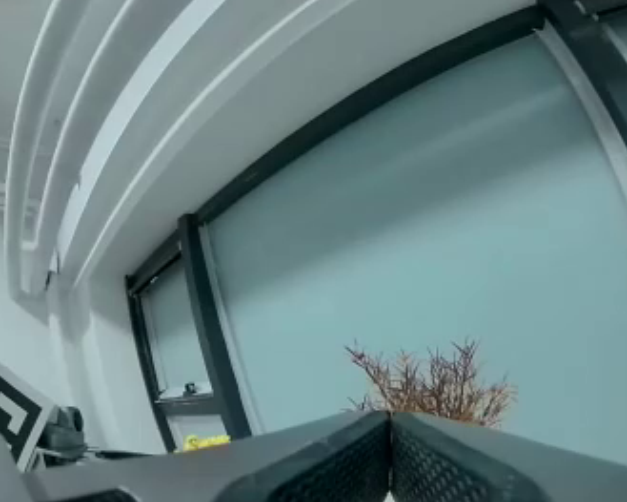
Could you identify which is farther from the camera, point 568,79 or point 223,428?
point 223,428

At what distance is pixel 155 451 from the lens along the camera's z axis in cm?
157.1

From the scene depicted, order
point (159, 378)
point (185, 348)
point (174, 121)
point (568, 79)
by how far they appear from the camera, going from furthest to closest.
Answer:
point (159, 378), point (185, 348), point (174, 121), point (568, 79)

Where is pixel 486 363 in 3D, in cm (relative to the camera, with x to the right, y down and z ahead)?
(44.8, 30.2, 63.2)

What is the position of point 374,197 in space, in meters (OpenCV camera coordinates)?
(0.184, -0.168, 0.878)

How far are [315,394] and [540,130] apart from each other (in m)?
1.111

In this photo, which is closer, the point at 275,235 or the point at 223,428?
the point at 275,235

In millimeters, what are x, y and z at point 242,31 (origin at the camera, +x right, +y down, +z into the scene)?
(-251, -673, 811)

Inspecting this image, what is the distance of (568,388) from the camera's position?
0.487m

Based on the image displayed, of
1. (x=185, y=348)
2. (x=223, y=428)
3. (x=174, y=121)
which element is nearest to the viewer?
(x=174, y=121)

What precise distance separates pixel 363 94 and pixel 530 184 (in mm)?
583

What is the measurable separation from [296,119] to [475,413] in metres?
0.980

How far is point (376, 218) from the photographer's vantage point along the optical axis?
86.9 centimetres

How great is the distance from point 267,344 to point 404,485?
43.96 inches

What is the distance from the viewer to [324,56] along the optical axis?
2.401ft

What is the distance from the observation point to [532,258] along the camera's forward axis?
58.0 cm

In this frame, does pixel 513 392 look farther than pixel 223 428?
No

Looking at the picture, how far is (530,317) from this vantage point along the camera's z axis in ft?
1.874

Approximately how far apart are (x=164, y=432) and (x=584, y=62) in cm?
260.8

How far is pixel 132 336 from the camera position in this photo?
1.795 m

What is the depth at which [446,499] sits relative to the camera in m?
0.060

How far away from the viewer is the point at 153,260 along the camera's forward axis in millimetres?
1660

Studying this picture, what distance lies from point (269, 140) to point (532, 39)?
3.037 feet
